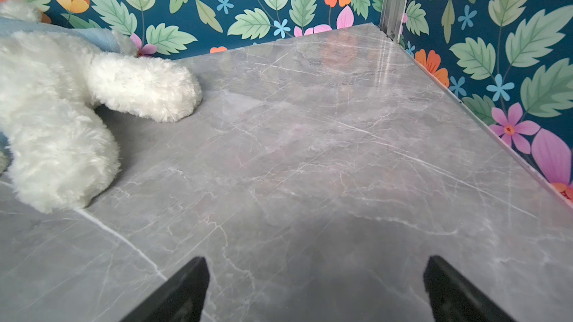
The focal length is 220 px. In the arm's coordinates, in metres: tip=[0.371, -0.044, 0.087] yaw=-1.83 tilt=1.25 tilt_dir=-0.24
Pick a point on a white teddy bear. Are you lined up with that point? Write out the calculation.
White teddy bear: at (52, 71)
Where the gripper would land if it went straight down: (319, 311)
Gap right in the picture ≈ -0.243 m
Gap up in the picture ≈ 0.159 m
Picture right, in the arm's axes = (cos(yaw), sin(yaw)) = (cos(-1.83), sin(-1.83)) = (-0.256, -0.967)
Picture up, in the arm's axes = (-sin(yaw), cos(yaw)) = (0.967, -0.256)
Move = gap right · picture right + gap up · picture up = -0.243 · (-0.256, -0.967) + 0.159 · (0.967, -0.256) = (0.216, 0.194) m
New position = tip + move = (0.371, -0.044) + (0.216, 0.194) = (0.587, 0.150) m
Distance to move = √(0.216² + 0.194²) = 0.290 m
Lined up (within 0.02 m)? 0.290 ≥ 0.02, so no
